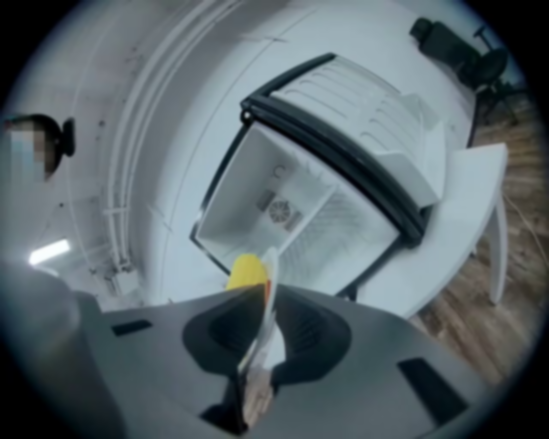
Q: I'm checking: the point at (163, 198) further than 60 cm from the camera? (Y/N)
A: Y.
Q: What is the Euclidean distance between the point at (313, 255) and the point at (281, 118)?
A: 45.8 cm.
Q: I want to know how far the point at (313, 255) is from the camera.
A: 48.5 cm.
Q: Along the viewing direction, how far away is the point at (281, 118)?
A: 20.0 cm.
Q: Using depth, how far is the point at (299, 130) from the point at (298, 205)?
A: 29.1 cm.
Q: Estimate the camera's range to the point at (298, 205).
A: 46.5 cm.
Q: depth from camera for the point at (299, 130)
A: 19.8 cm.
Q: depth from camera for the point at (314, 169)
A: 29.4 cm.
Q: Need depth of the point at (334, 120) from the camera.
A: 19.5 cm.
